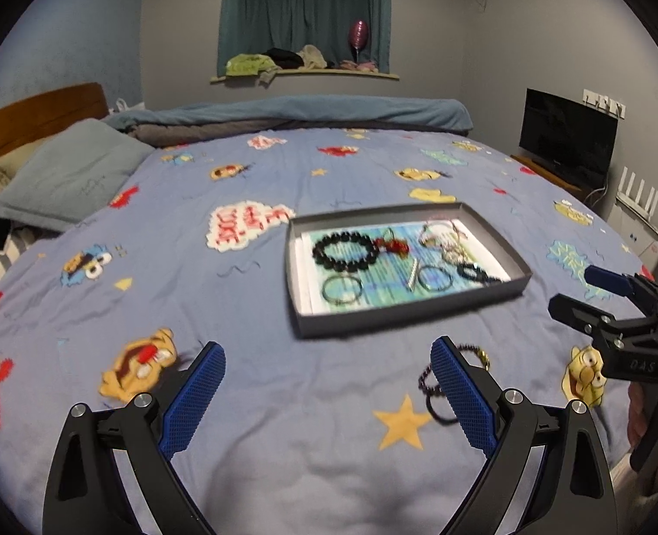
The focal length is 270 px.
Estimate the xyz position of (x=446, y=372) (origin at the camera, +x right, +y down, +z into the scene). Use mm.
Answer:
(47, 41, 93)

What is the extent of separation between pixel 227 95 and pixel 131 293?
2171mm

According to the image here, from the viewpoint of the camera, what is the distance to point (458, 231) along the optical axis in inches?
15.57

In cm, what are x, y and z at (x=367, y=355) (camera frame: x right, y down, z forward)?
(3.6, 8.2, 23.8)

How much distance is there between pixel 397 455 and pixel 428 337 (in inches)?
4.84

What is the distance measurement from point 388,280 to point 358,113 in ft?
3.42

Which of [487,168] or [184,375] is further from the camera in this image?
[487,168]

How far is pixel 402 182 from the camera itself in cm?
56.8

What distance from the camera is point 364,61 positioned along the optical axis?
2048mm

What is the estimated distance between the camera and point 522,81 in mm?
1168

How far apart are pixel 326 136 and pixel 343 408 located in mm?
969

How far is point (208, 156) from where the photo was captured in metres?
0.76

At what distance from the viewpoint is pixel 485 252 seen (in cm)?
35.4

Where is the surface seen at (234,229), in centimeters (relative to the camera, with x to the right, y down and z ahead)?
(-15.3, -6.1, 41.1)

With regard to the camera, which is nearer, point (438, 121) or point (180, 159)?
point (180, 159)

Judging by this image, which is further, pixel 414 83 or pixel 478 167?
pixel 414 83

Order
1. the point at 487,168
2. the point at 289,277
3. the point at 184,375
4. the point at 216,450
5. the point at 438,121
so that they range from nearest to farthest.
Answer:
the point at 184,375, the point at 216,450, the point at 289,277, the point at 487,168, the point at 438,121

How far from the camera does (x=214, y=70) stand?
1607mm

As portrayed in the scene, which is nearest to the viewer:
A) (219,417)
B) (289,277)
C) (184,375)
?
(184,375)

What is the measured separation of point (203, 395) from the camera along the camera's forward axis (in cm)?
8.4

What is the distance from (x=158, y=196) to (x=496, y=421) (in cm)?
68.7

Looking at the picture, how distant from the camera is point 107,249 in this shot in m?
0.36

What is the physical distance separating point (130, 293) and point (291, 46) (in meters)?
2.81
